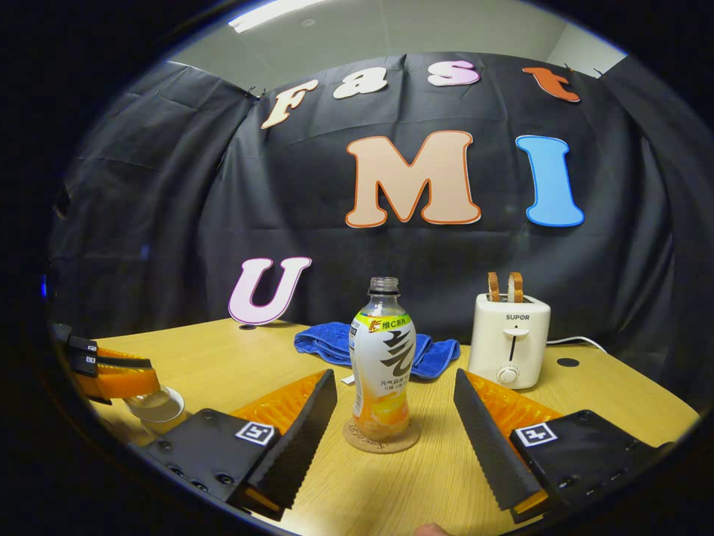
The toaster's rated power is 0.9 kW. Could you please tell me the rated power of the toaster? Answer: The toaster's rated power is 0.9 kW.
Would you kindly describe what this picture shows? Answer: A gripper's two black and orange fingers reach toward a drink bottle on a wooden table, with a blue cloth, a white toaster and colourful letters against a black curtain behind it.
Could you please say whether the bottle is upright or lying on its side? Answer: The bottle is upright.
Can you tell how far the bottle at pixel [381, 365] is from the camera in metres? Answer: 0.192 meters.
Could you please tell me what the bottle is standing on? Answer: The bottle is standing on a round coaster on the table.
